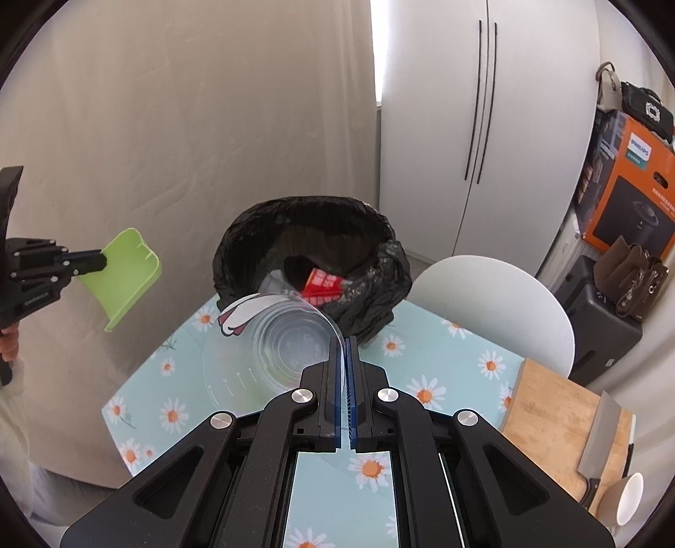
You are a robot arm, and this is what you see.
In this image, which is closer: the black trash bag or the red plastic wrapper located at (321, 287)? red plastic wrapper
